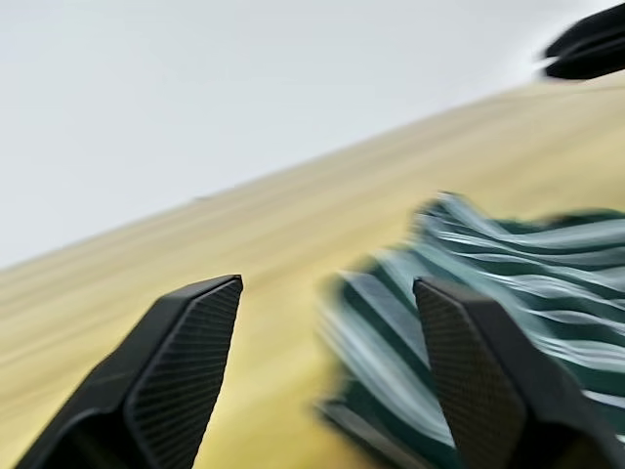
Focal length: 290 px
| the striped cloth near <489, 264> or the surface at <336, 375> in front | the surface at <336, 375> |
| the surface at <22, 346>/the surface at <430, 274> farther from lens | the surface at <22, 346> |
| the surface at <104, 338> z distance from camera | 11.0 in |
| proximity winner the surface at <561, 238> vs the surface at <569, 169> | the surface at <561, 238> |
| measured distance the surface at <569, 169> to the striped cloth near <489, 264> | 9.3 in |
